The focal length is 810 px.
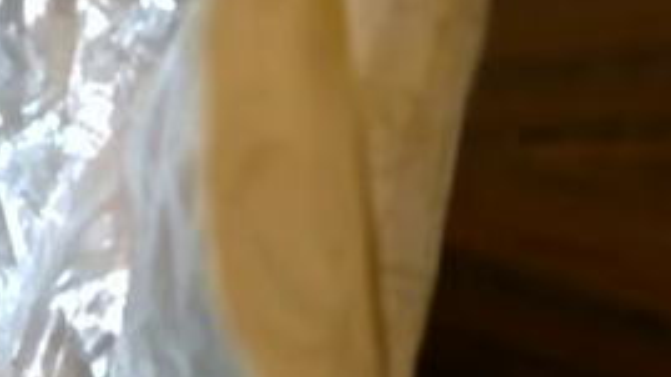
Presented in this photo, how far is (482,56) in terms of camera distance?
0.255ft

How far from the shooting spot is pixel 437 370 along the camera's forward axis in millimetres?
87

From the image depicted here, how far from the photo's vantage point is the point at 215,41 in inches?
2.96

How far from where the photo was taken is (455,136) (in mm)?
82

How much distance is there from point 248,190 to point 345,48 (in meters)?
0.017

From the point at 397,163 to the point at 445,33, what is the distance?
0.53 inches

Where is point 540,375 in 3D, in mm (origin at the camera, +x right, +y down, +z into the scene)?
(18, 17, 77)

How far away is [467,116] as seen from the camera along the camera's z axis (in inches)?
3.17

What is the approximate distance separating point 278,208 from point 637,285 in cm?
3.1

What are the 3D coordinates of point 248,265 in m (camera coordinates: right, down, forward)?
(-0.008, 0.007, 0.076)

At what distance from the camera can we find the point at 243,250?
0.250 ft

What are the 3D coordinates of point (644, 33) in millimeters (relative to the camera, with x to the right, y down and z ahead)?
(23, -12, 66)

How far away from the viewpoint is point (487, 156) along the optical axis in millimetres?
78

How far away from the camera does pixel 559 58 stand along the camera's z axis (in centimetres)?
7.1

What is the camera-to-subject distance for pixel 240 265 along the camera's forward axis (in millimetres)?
76
